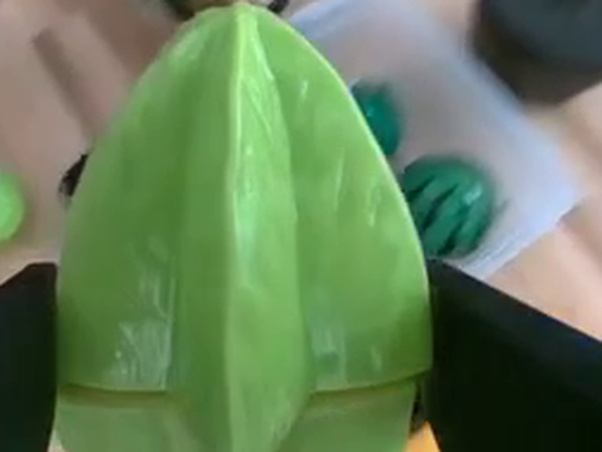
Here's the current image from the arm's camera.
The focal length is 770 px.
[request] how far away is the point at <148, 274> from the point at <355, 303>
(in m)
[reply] approximately 0.025m
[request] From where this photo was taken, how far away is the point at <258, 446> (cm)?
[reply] approximately 9.1cm
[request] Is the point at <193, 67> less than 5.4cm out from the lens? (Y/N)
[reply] N
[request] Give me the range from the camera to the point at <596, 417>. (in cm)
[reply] approximately 7.2cm
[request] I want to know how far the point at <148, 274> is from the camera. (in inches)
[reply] approximately 3.6in
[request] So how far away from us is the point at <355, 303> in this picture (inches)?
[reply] approximately 3.7in
